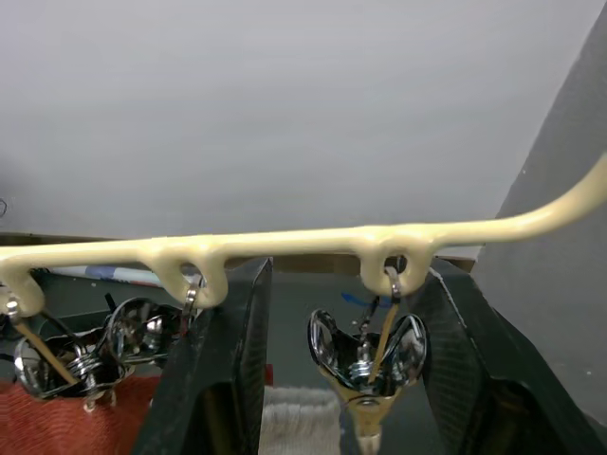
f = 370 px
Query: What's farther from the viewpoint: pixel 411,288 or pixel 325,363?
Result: pixel 325,363
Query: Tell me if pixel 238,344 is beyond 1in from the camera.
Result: yes
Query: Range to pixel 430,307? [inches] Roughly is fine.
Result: 3in
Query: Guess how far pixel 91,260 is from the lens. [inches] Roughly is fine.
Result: 3in
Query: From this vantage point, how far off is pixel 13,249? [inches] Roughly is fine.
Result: 3in
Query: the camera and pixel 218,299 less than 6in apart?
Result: yes
